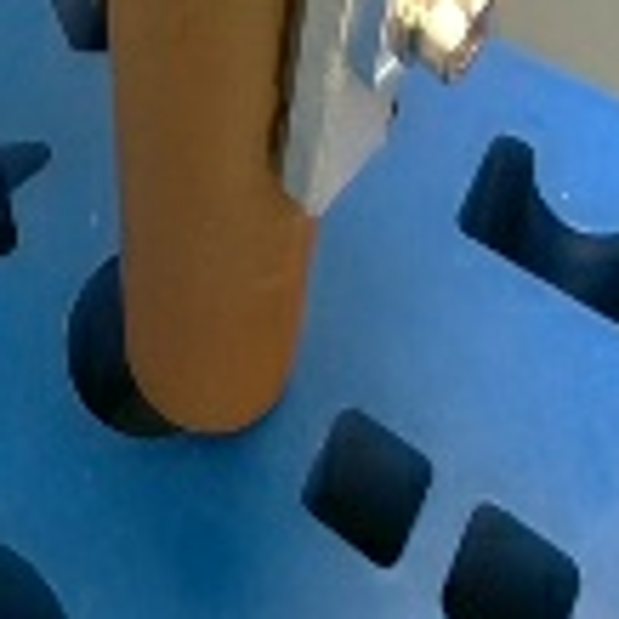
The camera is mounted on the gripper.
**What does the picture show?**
A close-up of a metal gripper beside a brown, round-ended peg over a blue board with dark cut-out holes.

**the depth at the board at (x=587, y=411) in centimetres? Answer in JSON.**
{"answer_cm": 21.4}

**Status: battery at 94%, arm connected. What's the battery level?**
94%

**Is the point at (x=315, y=133) less than 8cm away from where the picture was taken? Answer in JSON.**
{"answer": false}

**Of the point at (x=201, y=417) and the point at (x=93, y=394), which one is farther from the camera? Answer in JSON.**
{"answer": "point at (x=93, y=394)"}

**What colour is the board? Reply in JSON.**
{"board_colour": "blue"}

**Which has the larger distance to the camera, the point at (x=315, y=14) or the point at (x=496, y=144)? Answer in JSON.**
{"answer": "point at (x=496, y=144)"}

